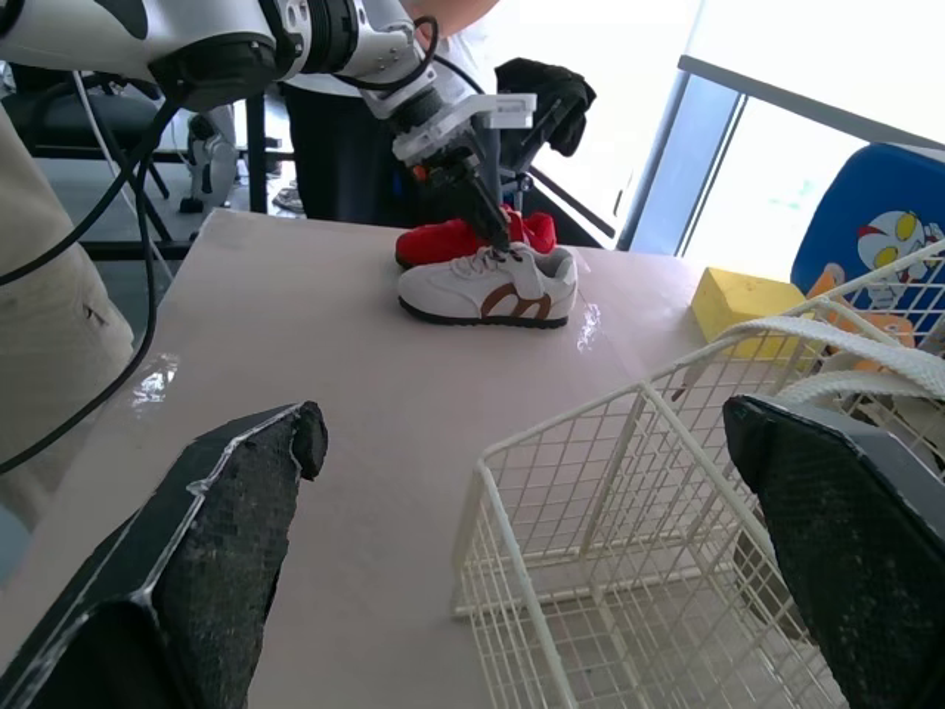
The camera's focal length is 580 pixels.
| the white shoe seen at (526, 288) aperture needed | 65 millimeters. |
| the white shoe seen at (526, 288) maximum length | 158 millimeters. |
